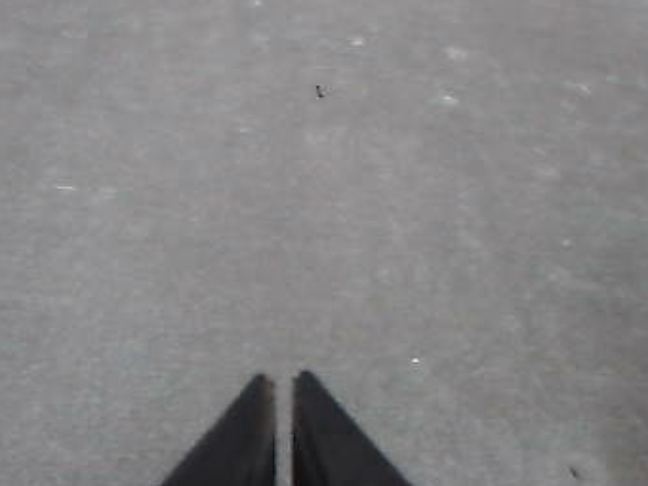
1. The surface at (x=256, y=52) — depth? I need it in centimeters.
50.0 centimeters
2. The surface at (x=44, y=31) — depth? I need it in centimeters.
47.5 centimeters
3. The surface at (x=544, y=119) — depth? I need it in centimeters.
49.5 centimeters
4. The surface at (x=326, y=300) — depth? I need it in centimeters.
33.1 centimeters
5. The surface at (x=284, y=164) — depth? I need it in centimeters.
40.6 centimeters
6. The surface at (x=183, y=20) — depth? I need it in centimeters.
52.2 centimeters
